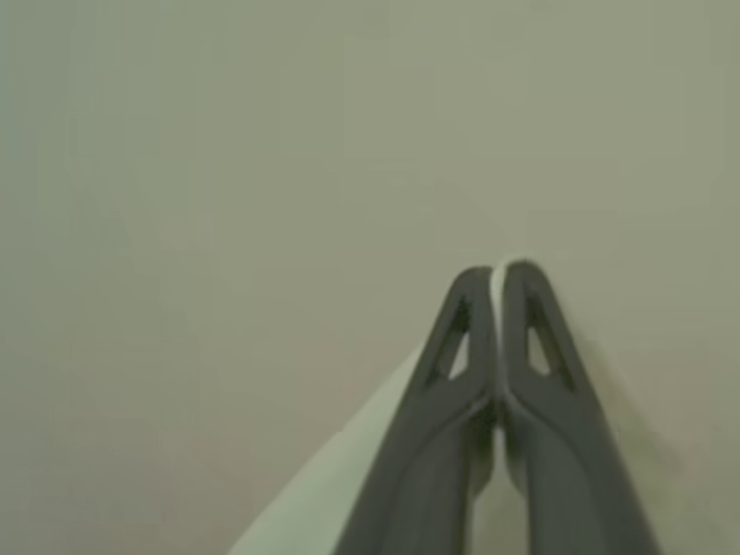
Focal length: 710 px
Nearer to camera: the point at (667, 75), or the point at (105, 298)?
The point at (667, 75)
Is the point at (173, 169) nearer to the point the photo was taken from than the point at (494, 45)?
No
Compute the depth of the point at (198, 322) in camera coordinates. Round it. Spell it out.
Thirty-six centimetres
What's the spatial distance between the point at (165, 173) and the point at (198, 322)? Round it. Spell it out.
Eight centimetres
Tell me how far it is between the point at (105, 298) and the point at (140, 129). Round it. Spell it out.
Nine centimetres
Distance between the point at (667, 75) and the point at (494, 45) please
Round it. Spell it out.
Seven centimetres
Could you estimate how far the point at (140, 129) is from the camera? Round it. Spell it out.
Thirty-nine centimetres
